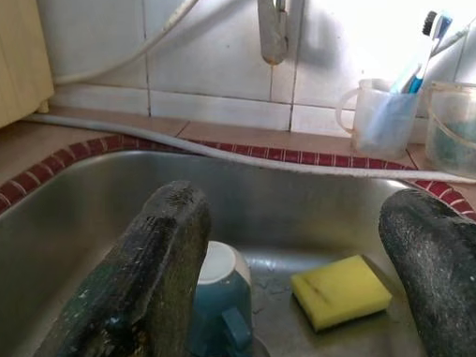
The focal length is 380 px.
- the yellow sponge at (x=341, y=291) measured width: 97 mm.
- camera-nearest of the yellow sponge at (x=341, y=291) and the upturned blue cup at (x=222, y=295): The upturned blue cup.
